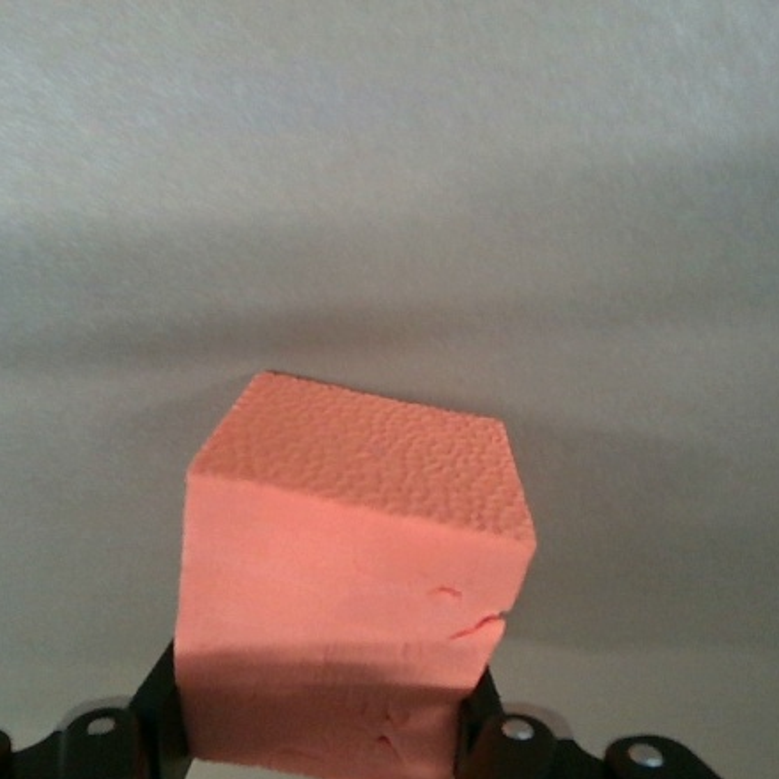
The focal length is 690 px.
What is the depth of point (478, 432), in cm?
15.1
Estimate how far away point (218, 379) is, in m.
0.16
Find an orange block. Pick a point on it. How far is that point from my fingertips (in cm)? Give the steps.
Where the fingertips would meet: at (327, 691), depth ≈ 16.4 cm
Orange block: at (358, 530), depth ≈ 11.3 cm
Forward = object depth - fingertip depth = 11.3 - 16.4 = -5.1 cm
Right of the fingertips ≈ 0.8 cm
Down from the fingertips ≈ -4.6 cm
Straight-line distance = √(forward² + right² + down²) = √((-5.1)² + 0.8² + (-4.6)²) = 6.9 cm
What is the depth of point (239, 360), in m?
0.16
